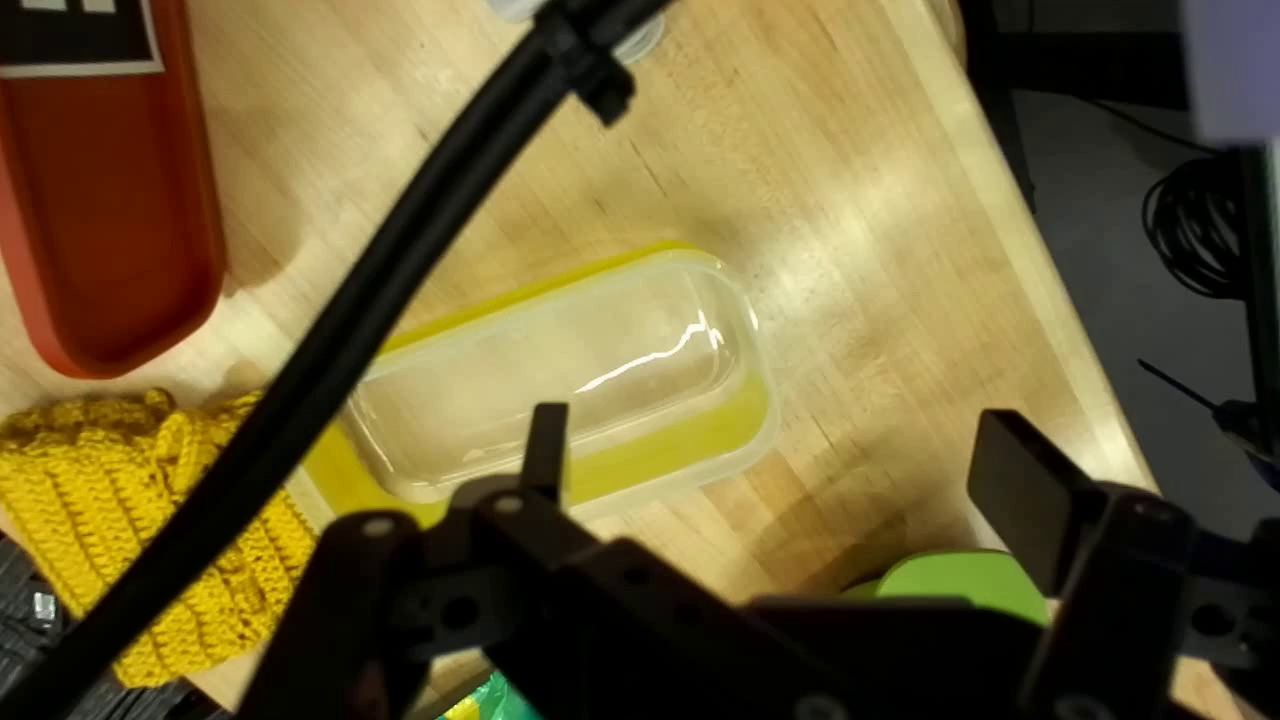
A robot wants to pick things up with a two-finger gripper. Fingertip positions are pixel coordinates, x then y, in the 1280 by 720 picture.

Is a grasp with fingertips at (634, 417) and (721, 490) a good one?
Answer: Yes

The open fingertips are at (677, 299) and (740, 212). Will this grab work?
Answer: Yes

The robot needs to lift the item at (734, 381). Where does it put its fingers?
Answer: [[573, 237], [604, 307]]

